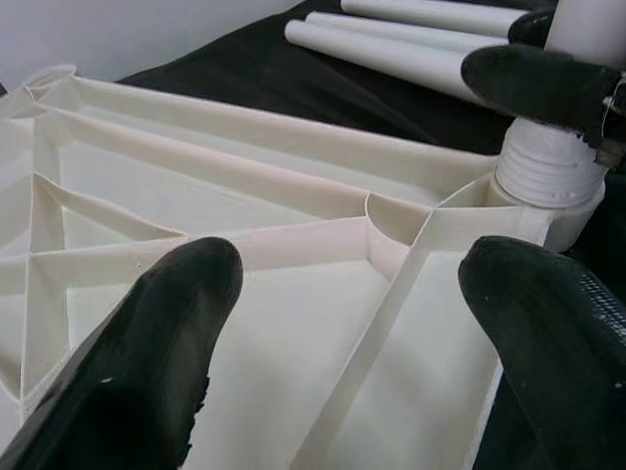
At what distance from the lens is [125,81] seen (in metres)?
0.481

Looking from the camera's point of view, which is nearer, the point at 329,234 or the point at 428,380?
the point at 428,380

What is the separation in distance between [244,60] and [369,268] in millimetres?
423

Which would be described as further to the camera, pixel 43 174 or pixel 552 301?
pixel 43 174

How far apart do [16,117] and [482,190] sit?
47.3 cm

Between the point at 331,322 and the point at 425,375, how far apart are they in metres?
0.051

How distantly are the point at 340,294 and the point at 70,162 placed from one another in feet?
0.931

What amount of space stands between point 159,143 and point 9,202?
12.6 centimetres

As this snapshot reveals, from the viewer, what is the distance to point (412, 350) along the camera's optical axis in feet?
0.581

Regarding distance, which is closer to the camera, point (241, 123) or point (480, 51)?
point (480, 51)

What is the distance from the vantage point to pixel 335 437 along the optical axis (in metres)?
0.153

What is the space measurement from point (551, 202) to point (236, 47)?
476 mm

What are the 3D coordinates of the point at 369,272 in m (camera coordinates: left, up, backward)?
(-0.031, -0.020, -0.218)

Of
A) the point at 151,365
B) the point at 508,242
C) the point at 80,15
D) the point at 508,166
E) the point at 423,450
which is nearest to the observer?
the point at 151,365

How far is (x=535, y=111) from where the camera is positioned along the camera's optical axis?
16.7 centimetres

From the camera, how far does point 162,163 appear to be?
0.328m

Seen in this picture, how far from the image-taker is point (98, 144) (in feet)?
1.186

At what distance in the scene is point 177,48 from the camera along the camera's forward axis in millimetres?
511

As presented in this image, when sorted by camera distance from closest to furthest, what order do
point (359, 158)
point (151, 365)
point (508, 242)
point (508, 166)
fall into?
point (151, 365), point (508, 242), point (508, 166), point (359, 158)

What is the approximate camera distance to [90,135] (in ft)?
1.222

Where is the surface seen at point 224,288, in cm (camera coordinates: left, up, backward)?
(2.0, -1.2, -9.0)

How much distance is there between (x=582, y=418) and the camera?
6.0cm

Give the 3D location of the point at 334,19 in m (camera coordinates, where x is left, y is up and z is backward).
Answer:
(-0.027, 0.269, -0.497)
